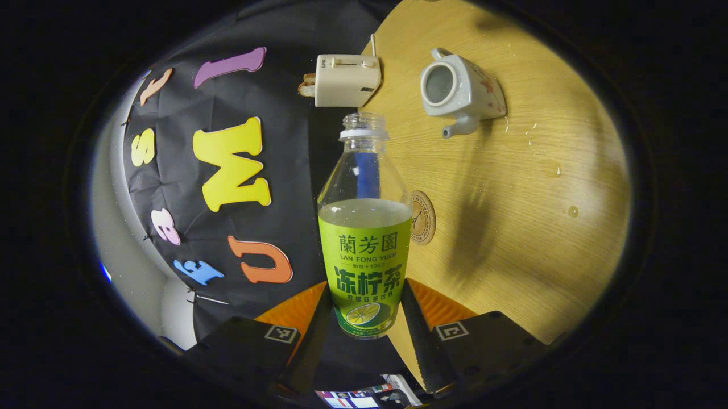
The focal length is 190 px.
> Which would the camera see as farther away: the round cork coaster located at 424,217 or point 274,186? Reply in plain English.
In this photo, of the round cork coaster located at 424,217 and point 274,186, the more distant one is point 274,186.
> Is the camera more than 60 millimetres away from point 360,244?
yes
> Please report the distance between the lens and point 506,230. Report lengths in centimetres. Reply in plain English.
The depth of point 506,230 is 15.5 centimetres.
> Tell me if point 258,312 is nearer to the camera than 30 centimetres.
no
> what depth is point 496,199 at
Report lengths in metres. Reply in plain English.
Point 496,199 lies at roughly 0.165 metres from the camera.
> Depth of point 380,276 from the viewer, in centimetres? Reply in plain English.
From where the picture was taken, point 380,276 is about 9.8 centimetres away.
